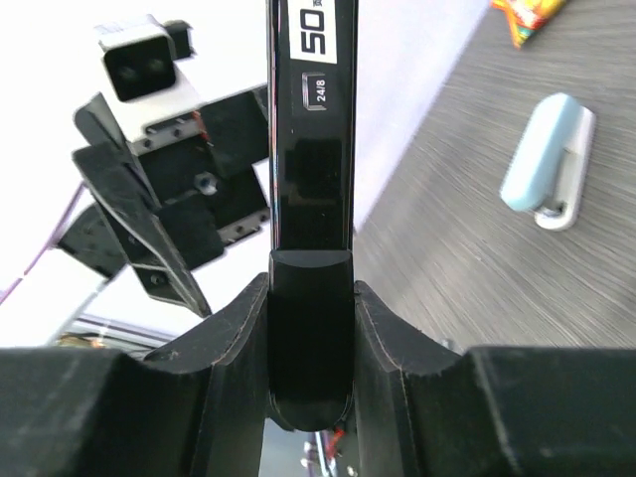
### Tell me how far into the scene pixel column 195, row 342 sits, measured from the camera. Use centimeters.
It's 8.3 centimeters away.

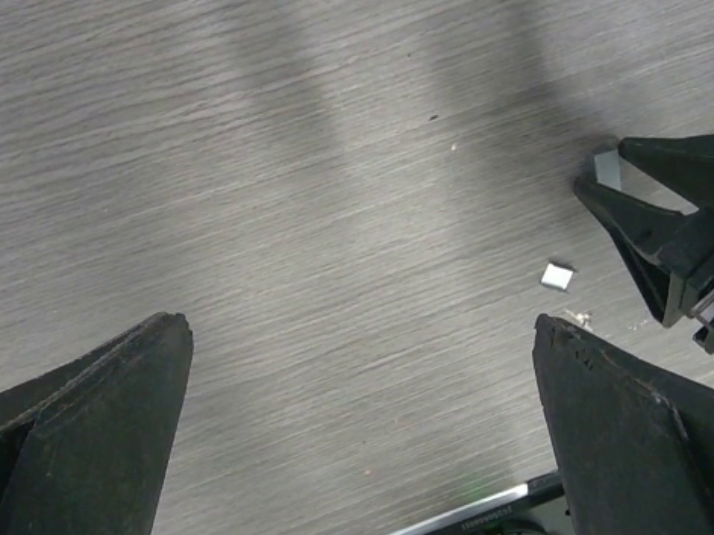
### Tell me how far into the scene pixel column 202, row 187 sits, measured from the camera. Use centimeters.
It's 26.6 centimeters away.

